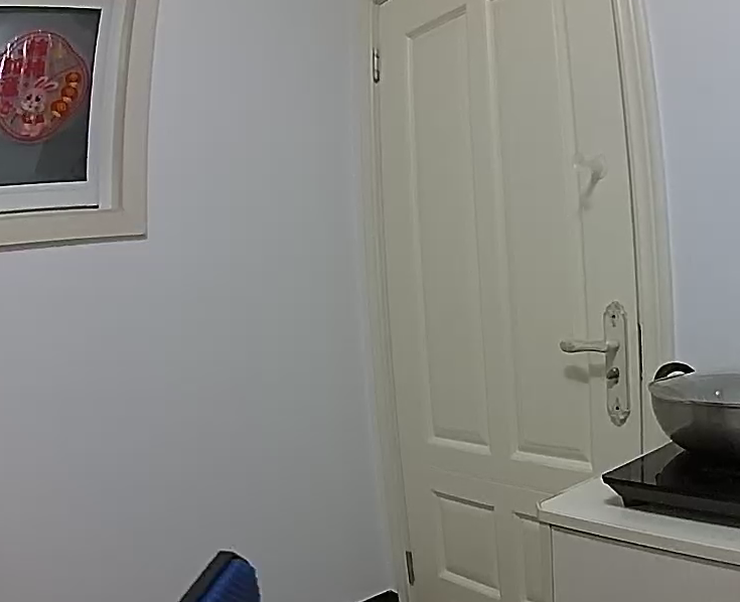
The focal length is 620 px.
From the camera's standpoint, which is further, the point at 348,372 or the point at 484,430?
the point at 348,372

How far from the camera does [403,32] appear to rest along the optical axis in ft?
5.71

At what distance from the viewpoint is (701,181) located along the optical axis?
1.04m

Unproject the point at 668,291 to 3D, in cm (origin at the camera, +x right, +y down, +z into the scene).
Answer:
(56.8, -2.8, 110.3)

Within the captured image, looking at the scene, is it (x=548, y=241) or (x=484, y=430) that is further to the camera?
(x=484, y=430)

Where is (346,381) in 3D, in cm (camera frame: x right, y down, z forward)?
(-7.1, 23.7, 186.8)

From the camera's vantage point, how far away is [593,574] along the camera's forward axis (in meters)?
0.70

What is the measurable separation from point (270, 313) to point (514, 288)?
693 millimetres

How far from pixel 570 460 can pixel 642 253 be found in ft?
1.65

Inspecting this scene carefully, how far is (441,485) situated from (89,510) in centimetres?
97.4

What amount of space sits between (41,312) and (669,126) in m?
1.46

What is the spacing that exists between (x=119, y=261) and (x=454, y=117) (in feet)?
3.06

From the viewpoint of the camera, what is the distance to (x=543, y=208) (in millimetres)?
1358

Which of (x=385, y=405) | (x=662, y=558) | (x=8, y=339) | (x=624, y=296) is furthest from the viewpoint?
(x=385, y=405)

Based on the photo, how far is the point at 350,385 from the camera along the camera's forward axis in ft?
6.14

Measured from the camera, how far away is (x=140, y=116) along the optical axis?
154.5 cm

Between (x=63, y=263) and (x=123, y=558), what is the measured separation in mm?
751

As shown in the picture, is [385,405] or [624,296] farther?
[385,405]

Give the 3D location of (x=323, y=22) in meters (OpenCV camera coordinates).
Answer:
(-0.183, -0.890, 1.866)

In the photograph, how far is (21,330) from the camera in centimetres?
136.0

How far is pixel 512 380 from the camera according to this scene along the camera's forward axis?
1.46 m

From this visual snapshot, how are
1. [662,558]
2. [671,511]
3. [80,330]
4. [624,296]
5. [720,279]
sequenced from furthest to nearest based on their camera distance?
[80,330], [624,296], [720,279], [671,511], [662,558]

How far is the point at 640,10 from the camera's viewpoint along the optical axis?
1.11 meters
